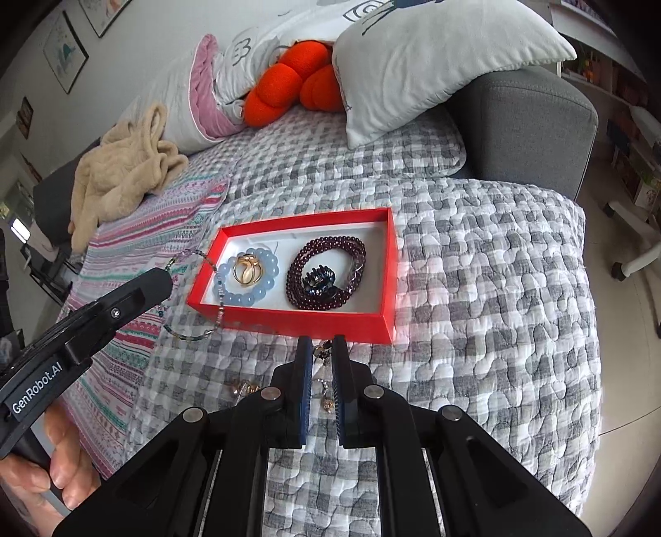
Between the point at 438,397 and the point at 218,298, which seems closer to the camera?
the point at 438,397

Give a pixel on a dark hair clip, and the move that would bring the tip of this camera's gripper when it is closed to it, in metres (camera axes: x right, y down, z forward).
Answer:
(317, 281), offset (-0.005, -0.035, 0.054)

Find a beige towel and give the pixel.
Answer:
(120, 174)

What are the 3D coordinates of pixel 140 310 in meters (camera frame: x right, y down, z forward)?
(-0.096, 0.016, 0.107)

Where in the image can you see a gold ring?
[247,269]

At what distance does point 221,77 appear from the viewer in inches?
24.68

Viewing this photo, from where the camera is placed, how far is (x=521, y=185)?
0.772 ft

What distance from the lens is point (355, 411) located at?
0.241ft

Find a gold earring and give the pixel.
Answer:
[244,388]

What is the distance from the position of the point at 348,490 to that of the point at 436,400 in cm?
9.3

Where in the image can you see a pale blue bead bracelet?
(271, 285)

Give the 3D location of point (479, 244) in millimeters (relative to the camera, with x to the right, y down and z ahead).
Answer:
(150, -33, 210)

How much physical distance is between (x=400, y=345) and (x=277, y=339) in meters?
0.113

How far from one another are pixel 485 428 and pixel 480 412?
0.044ft

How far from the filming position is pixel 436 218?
0.795 ft

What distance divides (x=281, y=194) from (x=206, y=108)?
621 mm

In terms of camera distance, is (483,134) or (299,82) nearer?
(483,134)

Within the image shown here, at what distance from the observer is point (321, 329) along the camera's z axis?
0.627 feet

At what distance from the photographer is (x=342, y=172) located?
37.0 centimetres

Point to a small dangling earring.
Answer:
(321, 353)

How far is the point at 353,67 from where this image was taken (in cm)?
29.4

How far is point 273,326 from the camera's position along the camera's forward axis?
20.9 cm

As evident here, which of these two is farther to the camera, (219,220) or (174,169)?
(174,169)
